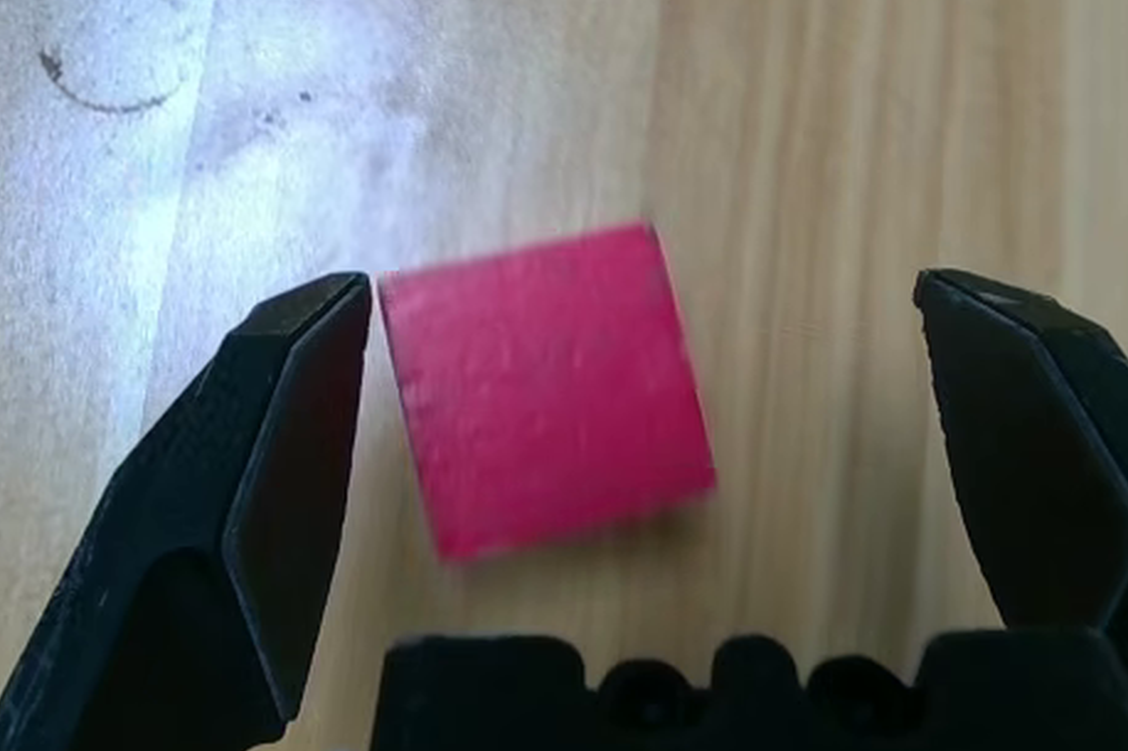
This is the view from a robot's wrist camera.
Operator: What's the minimum gripper opening that fits around the red block? Tell me briefly.
Robot: The red block: about 4 centimeters.
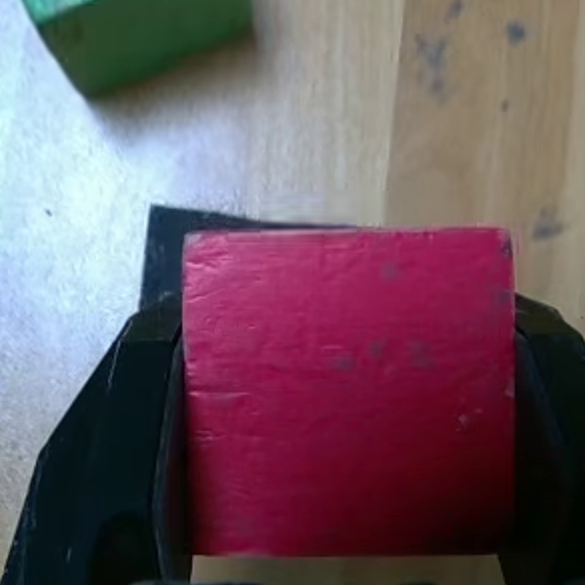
Operator: What's the minimum gripper opening that fits around the scuffed red cube? Tell me briefly.
Robot: The scuffed red cube: about 4 centimeters.
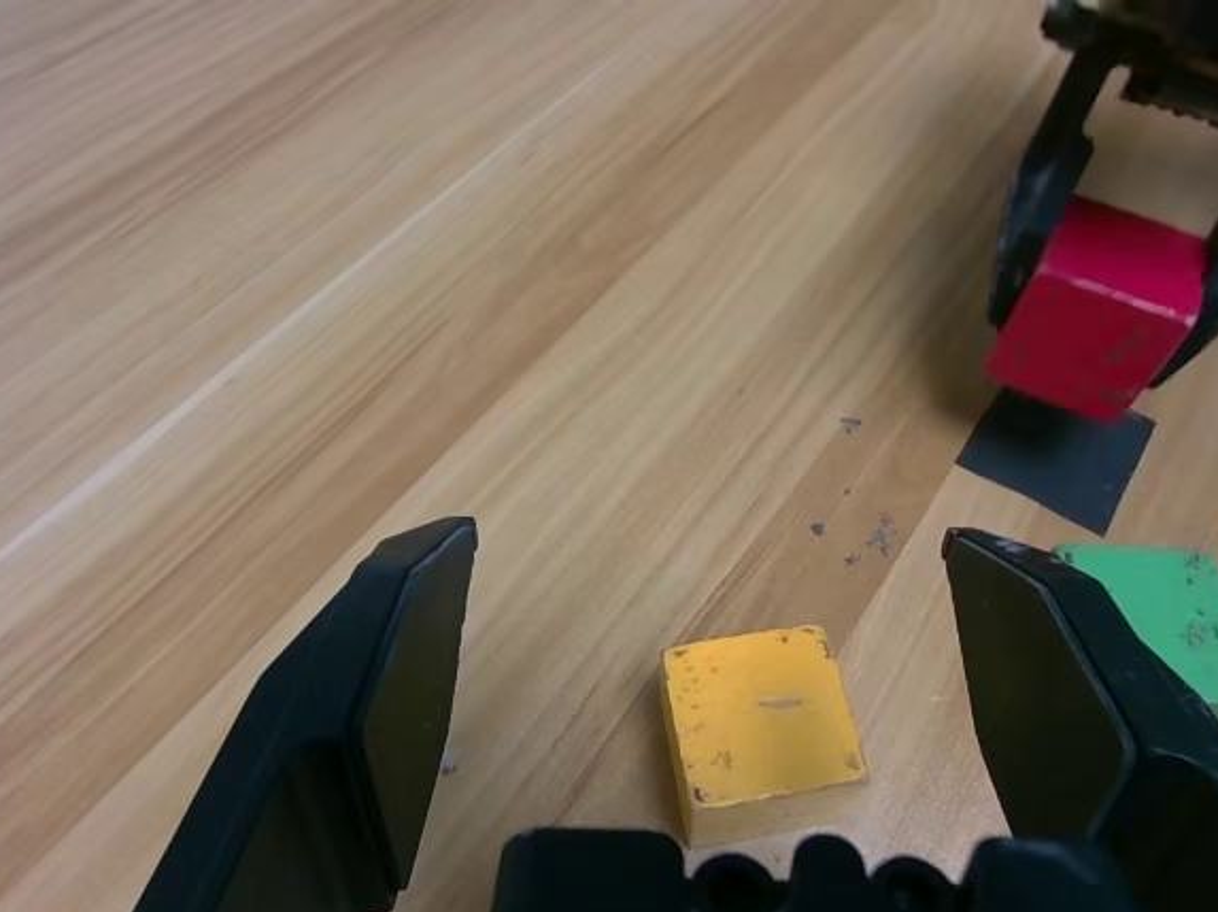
Operator: What's the minimum gripper opening that fits around the chipped yellow cube? Tell me briefly.
Robot: The chipped yellow cube: about 4 centimeters.
